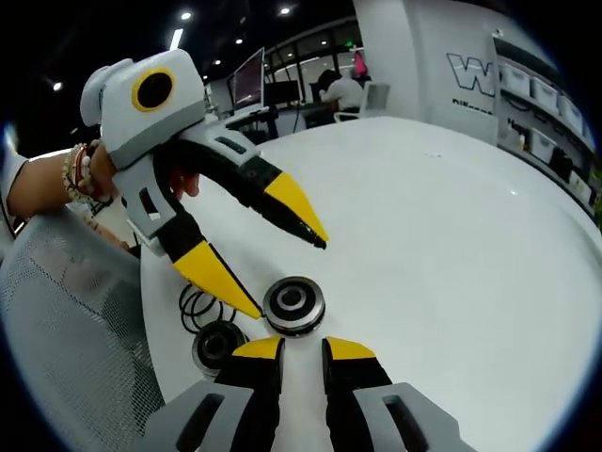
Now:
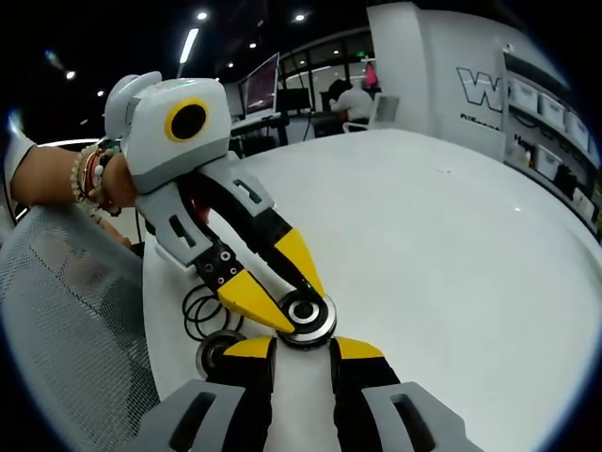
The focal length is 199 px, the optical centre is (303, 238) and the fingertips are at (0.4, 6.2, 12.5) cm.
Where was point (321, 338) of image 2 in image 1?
[308, 325]
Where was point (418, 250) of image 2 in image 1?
[408, 236]
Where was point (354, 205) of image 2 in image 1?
[343, 193]
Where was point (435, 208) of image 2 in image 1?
[426, 193]
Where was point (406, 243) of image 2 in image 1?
[397, 229]
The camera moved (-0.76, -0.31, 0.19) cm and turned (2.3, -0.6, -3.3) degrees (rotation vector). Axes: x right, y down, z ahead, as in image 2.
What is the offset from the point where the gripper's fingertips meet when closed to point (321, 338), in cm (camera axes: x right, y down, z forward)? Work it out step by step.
Same point in image 1: (308, 325)
Lens distortion: too large to triangulate
Depth ≈ 11.3 cm
Right of the camera ≈ 1.1 cm
Down from the camera ≈ 6.2 cm
Offset = (right, down, depth) − fingertips = (1.1, 6.2, 11.3) − (0.4, 6.2, 12.5) = (0.7, 0.0, -1.2) cm
If I closed now, would that point be between the fingertips? yes
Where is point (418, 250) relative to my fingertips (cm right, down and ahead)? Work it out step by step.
Same point in image 1: (408, 236)
Lens distortion: too large to triangulate
Depth ≈ 18.1 cm
Right of the camera ≈ 11.8 cm
Down from the camera ≈ 1.2 cm
Offset = (right, down, depth) − fingertips = (11.8, 1.2, 18.1) − (0.4, 6.2, 12.5) = (11.4, -5.0, 5.6) cm
If I closed now, would that point be between the fingertips? no
